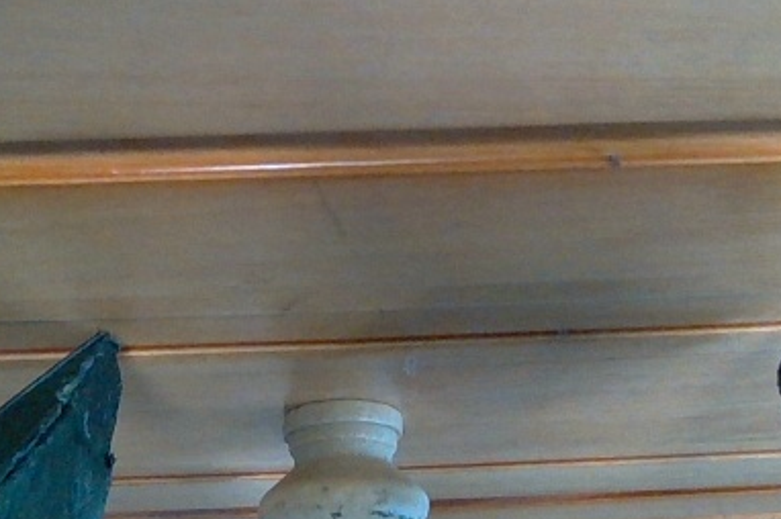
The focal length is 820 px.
Work out how the tool tip must move in its own frame to touch the scuffed knob at 342,493. Use inches.

left by 0.4 inches, down by 0.9 inches, back by 0.1 inches

